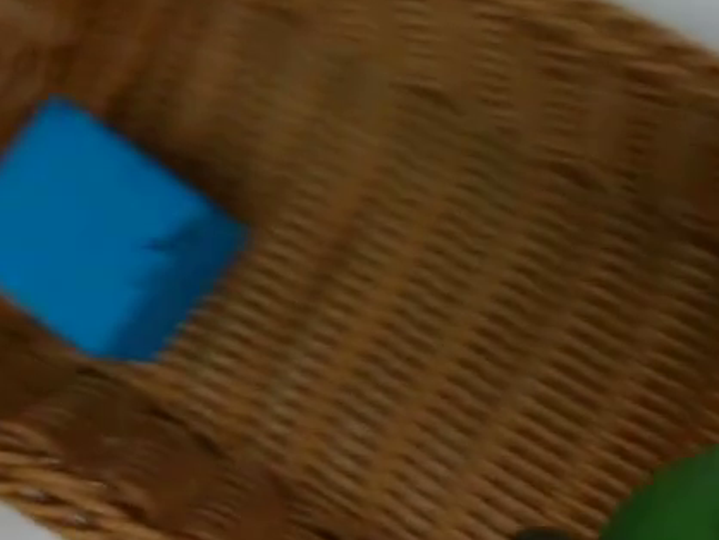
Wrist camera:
- point x=97, y=224 distance to camera (centimetres): 27
- distance camera to point x=16, y=215 (centimetres): 28
- point x=480, y=343 camera depth (centimetres): 31
- point x=16, y=215 ↔ point x=97, y=224 distance (centimetres): 2
- lens-to-point x=172, y=110 distance (centimetres): 33
- point x=178, y=535 distance to camera (centimetres): 27
- d(point x=178, y=535, point x=363, y=528) (centimetres): 6
- real distance point x=239, y=152 to point x=480, y=343 (centimetres): 10
